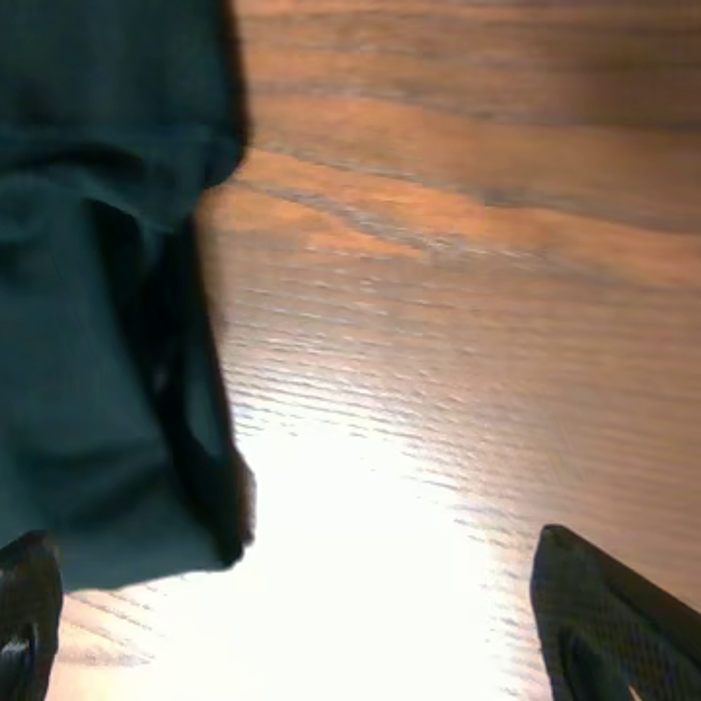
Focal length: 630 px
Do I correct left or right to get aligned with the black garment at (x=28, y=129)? Left.
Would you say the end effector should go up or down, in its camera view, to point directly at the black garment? Up, as the camera sees it.
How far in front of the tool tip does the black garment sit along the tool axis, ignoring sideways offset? 17.7 centimeters forward.
